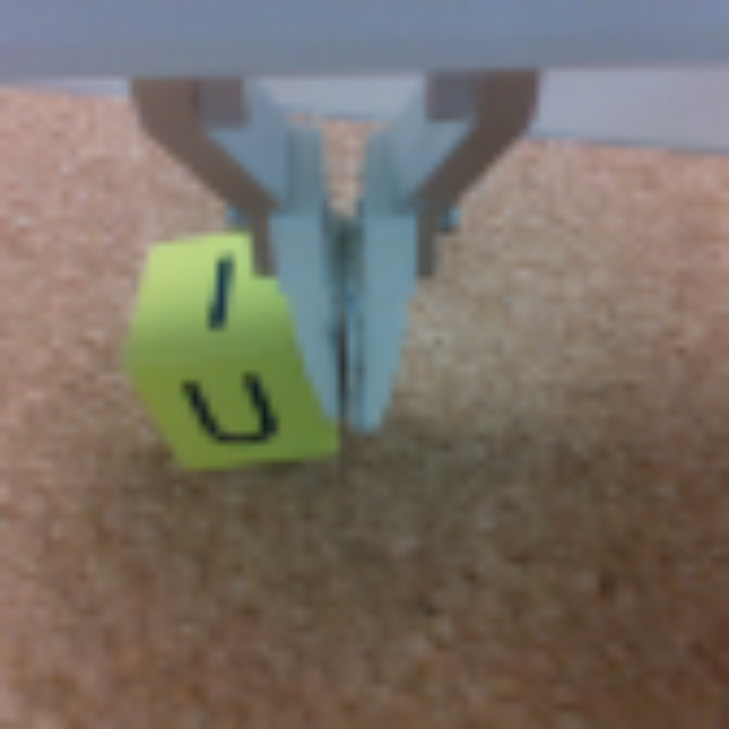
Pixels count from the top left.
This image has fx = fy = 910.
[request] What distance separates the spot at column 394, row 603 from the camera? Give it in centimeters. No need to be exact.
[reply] 18 cm
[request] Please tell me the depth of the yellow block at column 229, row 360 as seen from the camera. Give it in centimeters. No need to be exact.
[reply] 16 cm
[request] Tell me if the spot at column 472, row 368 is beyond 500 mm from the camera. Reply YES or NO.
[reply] NO
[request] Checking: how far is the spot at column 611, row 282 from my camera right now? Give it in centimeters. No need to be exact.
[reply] 24 cm
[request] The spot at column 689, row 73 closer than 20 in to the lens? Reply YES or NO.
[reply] YES
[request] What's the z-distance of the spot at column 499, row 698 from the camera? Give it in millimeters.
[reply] 164 mm
